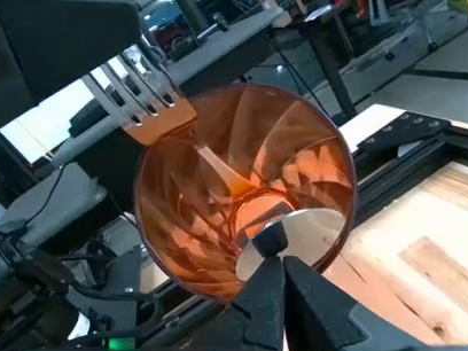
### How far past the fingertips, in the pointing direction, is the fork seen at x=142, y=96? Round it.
5 cm forward.

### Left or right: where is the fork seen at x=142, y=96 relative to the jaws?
The fork seen at x=142, y=96? left.

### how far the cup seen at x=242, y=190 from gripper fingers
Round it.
5 cm from the fingertips.

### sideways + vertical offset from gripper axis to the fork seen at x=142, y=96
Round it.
Move 5 cm left and 4 cm up.

